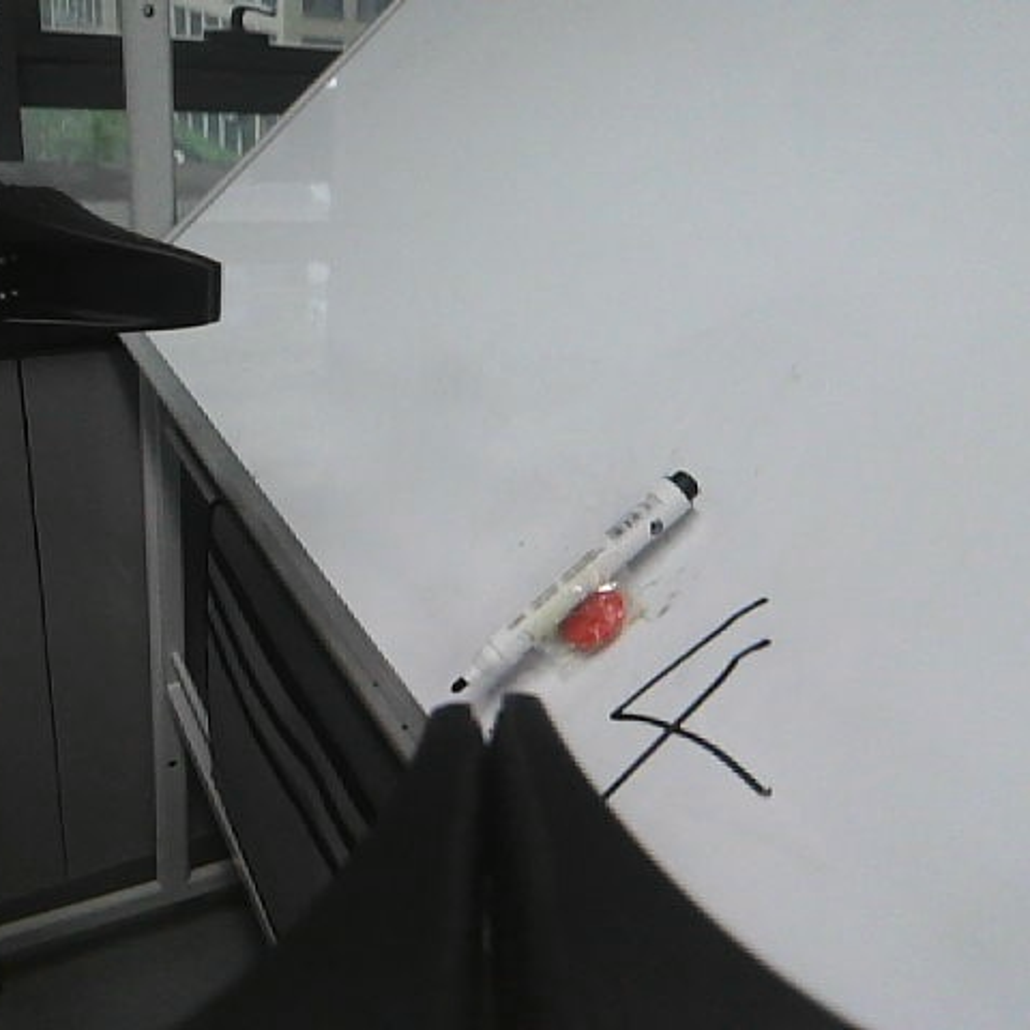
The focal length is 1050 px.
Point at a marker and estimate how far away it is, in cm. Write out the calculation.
Position in the image: (666, 503)
Endpoints: (467, 687), (692, 479)
Size in pixels = √((692 − 467)² + (687 − 479)²) = 306 px
Physical size ≈ 12.5 cm
Depth = focal length × physical size ÷ size in pixels = 1050 × 12.5 ÷ 306 = 42.9 cm
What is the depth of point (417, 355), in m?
0.616
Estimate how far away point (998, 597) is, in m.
0.341
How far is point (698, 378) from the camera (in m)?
0.474
